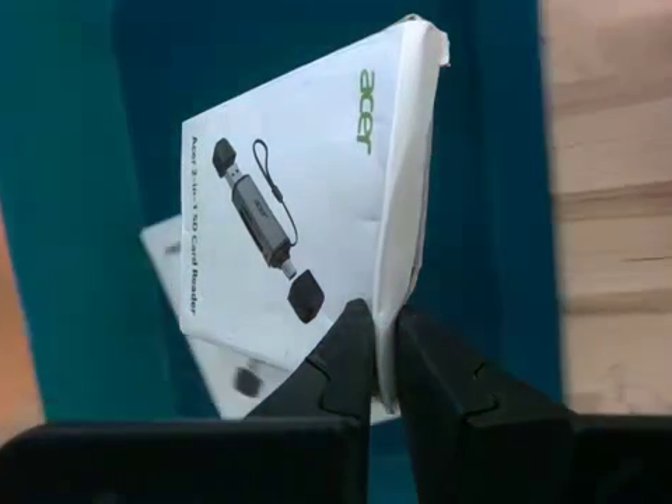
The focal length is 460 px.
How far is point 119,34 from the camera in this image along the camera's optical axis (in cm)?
21.8

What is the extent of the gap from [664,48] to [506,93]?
0.194 feet

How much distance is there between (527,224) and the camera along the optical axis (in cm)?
18.2

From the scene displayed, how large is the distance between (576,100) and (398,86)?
11.2cm

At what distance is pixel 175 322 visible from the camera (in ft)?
0.77

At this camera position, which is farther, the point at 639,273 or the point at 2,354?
the point at 2,354

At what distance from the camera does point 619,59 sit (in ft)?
0.56

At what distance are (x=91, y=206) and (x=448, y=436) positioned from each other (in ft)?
0.63

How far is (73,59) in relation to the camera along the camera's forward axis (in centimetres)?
19.9

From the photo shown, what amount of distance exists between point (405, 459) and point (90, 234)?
17.7cm

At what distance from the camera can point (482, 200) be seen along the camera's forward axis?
0.19 metres

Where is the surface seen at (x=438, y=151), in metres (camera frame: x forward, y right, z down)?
(0.194, 0.044, -0.043)

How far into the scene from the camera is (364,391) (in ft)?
0.22

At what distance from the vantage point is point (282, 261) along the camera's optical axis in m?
0.13

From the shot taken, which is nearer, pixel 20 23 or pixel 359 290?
pixel 359 290

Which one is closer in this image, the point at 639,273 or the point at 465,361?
the point at 465,361

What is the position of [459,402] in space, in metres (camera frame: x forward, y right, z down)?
(0.063, 0.017, 0.021)

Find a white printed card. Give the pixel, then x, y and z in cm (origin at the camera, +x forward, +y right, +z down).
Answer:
(294, 240), at (12.9, -1.2, -0.3)
